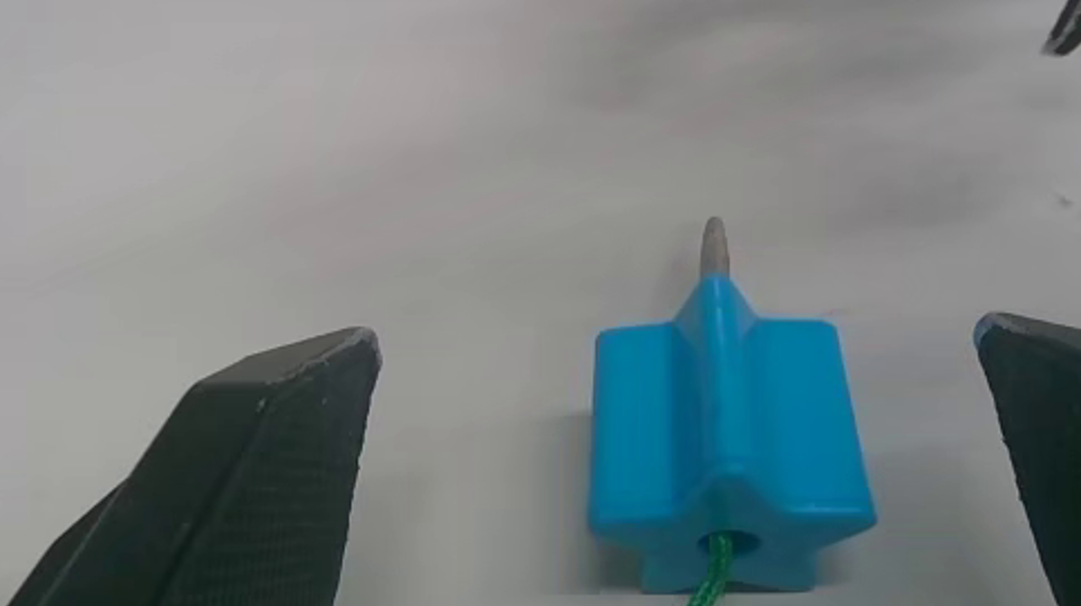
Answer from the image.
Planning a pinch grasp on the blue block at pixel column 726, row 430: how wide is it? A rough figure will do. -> 0.03m
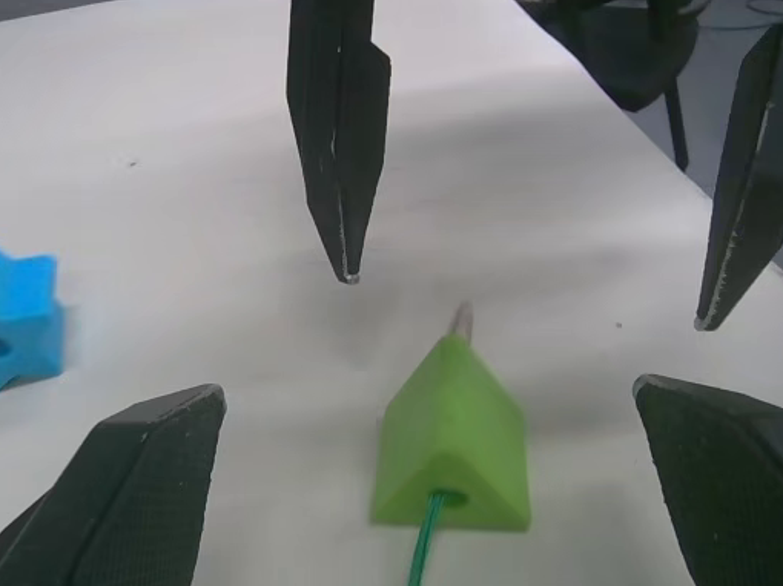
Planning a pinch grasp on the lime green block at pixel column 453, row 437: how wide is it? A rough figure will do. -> 0.03m
